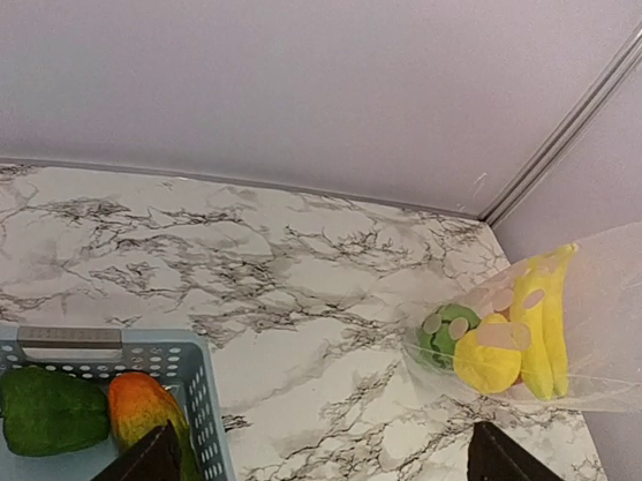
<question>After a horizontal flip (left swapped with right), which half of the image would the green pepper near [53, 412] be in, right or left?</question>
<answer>right</answer>
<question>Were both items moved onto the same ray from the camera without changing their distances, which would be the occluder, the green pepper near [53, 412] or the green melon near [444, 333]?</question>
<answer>the green pepper</answer>
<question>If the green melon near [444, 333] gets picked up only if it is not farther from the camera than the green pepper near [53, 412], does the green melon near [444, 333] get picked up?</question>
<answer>no</answer>
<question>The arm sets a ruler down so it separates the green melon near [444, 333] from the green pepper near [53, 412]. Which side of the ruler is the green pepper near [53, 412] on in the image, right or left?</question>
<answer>left</answer>
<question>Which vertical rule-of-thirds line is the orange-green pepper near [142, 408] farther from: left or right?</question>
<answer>right</answer>
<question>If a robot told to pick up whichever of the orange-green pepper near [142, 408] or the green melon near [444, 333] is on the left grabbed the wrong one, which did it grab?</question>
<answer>the green melon</answer>
